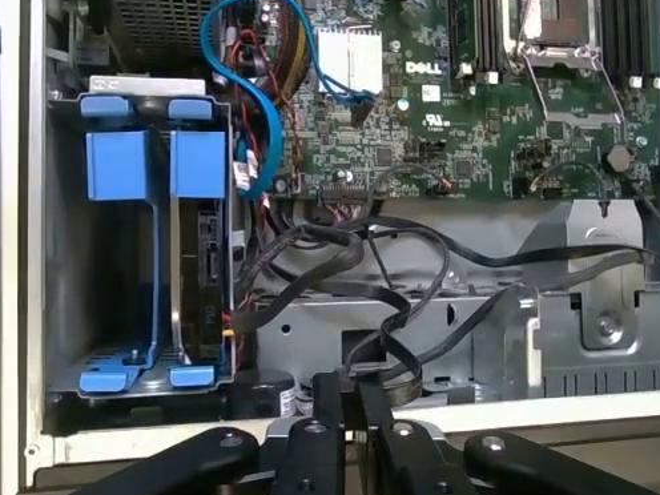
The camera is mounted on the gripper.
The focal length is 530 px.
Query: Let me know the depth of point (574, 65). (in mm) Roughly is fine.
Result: 386
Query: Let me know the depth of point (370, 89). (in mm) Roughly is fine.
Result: 354
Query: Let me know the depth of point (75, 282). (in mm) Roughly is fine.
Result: 232
